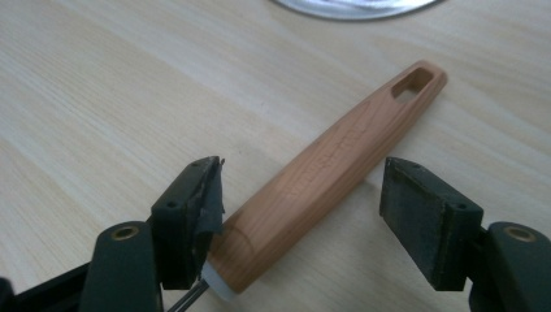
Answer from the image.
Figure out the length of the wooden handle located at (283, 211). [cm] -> 12 centimetres.
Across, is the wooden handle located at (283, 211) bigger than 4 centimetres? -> Nope.
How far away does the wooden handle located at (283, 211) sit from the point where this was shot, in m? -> 0.10 metres.
